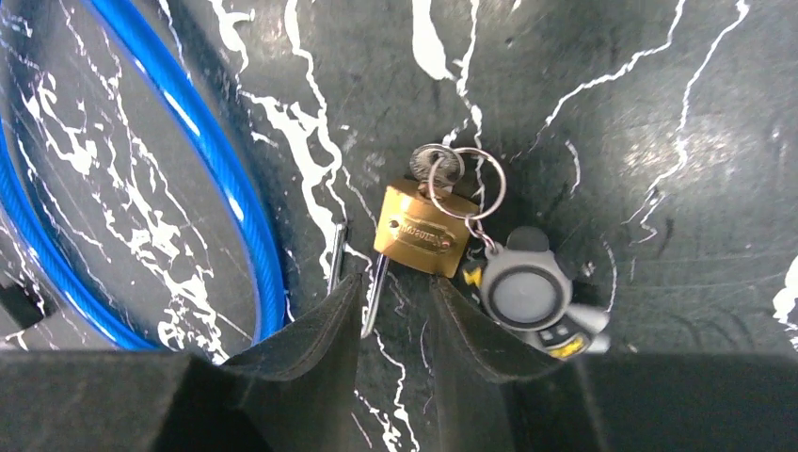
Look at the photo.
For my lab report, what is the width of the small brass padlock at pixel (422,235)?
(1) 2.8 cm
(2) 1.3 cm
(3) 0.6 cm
(1) 2.8 cm
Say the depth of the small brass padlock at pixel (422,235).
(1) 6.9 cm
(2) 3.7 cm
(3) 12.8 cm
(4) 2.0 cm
(3) 12.8 cm
